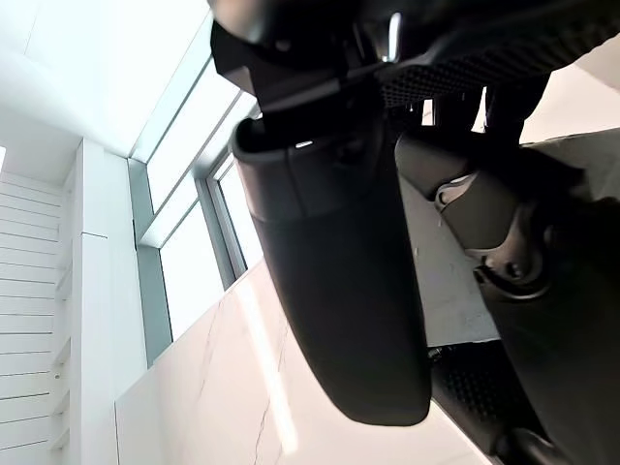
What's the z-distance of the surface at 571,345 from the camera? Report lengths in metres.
0.073 metres or so.
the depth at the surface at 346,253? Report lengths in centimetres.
The camera is 5.4 centimetres from the surface at 346,253.
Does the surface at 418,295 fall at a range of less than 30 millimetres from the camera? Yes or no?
no
